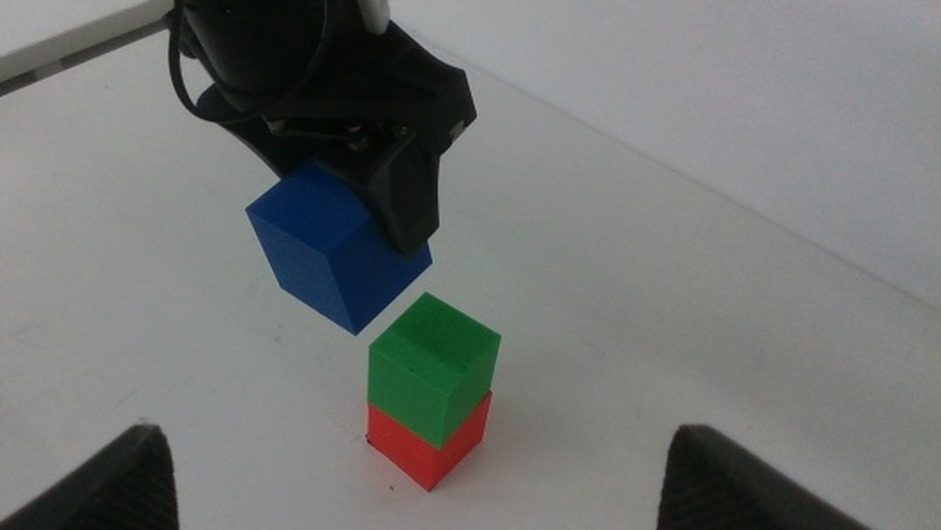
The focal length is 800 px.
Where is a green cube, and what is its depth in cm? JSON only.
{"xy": [433, 355], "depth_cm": 41.2}
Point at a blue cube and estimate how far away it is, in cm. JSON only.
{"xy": [338, 265], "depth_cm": 29.8}
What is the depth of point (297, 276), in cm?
32.4
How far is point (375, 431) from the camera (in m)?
0.474
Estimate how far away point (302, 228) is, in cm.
30.0
